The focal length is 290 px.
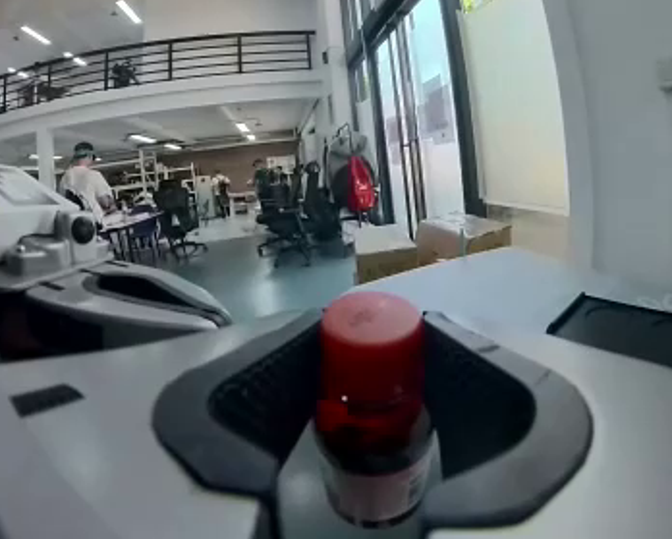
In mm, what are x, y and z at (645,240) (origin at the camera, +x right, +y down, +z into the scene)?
(862, -11, 568)

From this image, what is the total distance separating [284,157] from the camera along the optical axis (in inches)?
217.87

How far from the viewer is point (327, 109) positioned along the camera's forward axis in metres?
4.275

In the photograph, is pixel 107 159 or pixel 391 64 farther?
pixel 107 159

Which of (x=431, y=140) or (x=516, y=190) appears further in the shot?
(x=431, y=140)

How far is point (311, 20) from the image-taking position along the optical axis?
405.3cm

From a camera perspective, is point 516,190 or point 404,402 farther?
point 516,190

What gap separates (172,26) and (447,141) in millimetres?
5313

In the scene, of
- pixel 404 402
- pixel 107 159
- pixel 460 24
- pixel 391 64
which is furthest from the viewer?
pixel 107 159

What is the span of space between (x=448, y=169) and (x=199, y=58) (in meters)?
4.787

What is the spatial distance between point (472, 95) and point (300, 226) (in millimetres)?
2459

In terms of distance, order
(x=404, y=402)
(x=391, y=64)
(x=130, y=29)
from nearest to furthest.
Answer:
(x=404, y=402)
(x=391, y=64)
(x=130, y=29)

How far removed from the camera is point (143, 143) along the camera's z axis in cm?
507.4

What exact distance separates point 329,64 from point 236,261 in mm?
3112

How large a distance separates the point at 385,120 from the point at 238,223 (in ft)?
11.305

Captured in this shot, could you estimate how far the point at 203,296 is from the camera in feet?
0.560

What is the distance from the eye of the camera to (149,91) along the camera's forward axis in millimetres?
3986

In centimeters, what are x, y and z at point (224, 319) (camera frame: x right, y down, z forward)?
(-5.6, 2.7, 15.1)

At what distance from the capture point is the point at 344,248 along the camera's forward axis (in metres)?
3.841

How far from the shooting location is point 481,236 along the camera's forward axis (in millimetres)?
1263

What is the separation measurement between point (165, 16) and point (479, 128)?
5725mm

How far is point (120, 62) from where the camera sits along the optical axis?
3.902 m

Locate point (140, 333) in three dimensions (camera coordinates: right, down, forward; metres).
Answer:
(-0.093, 0.035, 0.135)
